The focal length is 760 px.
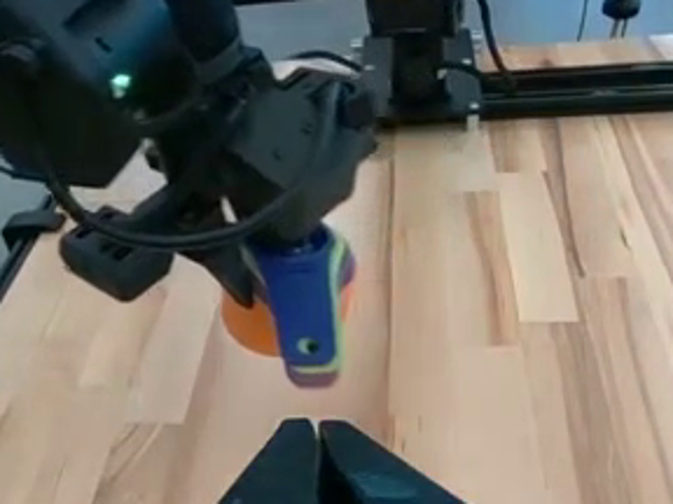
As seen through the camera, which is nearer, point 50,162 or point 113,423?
point 50,162

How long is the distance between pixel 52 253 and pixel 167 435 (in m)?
0.264

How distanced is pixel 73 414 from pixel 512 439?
300mm

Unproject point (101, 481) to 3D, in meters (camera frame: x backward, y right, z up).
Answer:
(-0.469, -0.153, -0.150)

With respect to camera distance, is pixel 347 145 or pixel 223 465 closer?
pixel 347 145

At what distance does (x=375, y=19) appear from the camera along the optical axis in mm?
770

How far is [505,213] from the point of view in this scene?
2.248 feet

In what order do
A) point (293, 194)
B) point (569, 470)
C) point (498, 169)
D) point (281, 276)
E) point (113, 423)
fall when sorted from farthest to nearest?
point (498, 169) → point (113, 423) → point (569, 470) → point (281, 276) → point (293, 194)

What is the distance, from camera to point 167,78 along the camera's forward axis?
30.1 centimetres

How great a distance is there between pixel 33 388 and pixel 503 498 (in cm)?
34.0

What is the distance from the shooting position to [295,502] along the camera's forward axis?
0.074m

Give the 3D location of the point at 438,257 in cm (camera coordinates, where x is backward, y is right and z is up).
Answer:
(-63.9, 8.1, -0.6)

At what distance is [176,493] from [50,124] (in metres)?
0.275

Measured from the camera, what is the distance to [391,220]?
0.687m

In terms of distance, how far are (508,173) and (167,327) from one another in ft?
1.159

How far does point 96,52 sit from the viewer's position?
0.850 feet

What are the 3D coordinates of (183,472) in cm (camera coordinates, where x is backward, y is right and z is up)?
(-47.3, -9.9, -14.3)

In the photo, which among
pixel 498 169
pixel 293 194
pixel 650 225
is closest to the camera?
pixel 293 194

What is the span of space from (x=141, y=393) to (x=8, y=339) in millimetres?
140

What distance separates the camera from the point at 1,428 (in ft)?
1.671

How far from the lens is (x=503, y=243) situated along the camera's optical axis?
25.62 inches

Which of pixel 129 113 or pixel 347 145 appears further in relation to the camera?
pixel 347 145

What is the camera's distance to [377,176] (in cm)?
74.9
